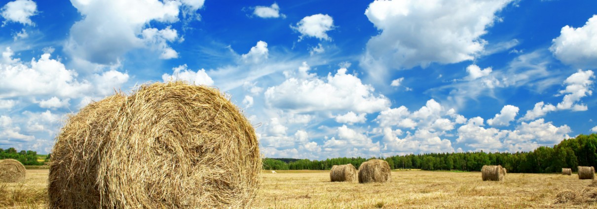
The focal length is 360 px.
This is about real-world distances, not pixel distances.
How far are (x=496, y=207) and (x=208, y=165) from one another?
632 centimetres

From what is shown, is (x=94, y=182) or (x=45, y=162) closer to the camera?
(x=94, y=182)

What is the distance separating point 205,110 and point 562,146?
7232cm

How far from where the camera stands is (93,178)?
538 cm

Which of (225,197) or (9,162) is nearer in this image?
(225,197)

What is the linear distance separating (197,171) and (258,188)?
142cm

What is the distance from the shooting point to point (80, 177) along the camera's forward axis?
559 cm

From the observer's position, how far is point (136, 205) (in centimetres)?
532

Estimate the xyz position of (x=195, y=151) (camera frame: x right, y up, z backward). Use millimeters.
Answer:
(-1791, -816, -6246)

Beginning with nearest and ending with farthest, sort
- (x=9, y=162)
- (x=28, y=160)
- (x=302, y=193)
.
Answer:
1. (x=302, y=193)
2. (x=9, y=162)
3. (x=28, y=160)

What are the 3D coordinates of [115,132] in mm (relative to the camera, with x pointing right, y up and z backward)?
(-2692, -407, -5285)

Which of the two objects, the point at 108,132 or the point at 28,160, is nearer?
the point at 108,132

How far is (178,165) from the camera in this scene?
19.6 ft

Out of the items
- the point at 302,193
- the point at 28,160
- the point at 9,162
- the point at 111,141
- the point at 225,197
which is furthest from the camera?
the point at 28,160

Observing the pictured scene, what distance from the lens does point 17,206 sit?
7.39 metres

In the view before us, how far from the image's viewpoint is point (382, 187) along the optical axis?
51.0 feet

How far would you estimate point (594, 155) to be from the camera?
58.3m

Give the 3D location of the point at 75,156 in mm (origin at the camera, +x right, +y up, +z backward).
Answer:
(-3563, -835, -5727)

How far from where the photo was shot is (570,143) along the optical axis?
6328 cm

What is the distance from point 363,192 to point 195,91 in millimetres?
7990

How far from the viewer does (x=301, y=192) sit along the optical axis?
12016 millimetres

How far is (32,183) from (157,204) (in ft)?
49.1

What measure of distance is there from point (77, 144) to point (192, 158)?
1.77 m
